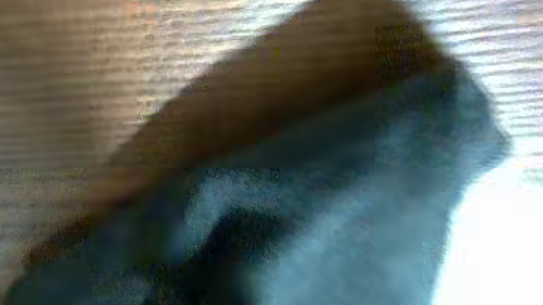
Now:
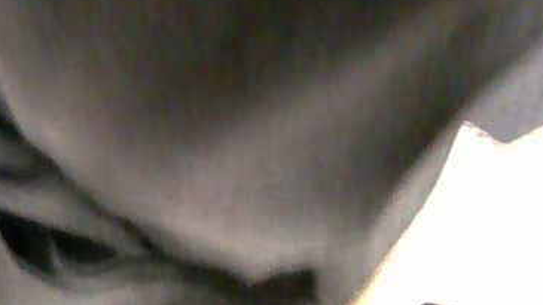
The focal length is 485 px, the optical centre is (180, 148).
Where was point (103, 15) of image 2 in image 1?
out of view
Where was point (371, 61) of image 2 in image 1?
out of view
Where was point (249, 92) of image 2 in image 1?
out of view
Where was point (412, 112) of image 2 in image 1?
out of view
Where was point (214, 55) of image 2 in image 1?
out of view
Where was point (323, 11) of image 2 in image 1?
out of view
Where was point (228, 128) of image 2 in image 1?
out of view
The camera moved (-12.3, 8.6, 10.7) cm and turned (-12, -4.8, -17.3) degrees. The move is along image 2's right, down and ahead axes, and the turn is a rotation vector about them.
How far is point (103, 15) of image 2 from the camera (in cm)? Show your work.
Match in image 1: out of view, so can't triangulate
Depth by eye ≈ 10.8 cm
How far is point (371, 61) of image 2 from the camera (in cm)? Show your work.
Match in image 1: out of view, so can't triangulate
Depth by eye ≈ 10.3 cm
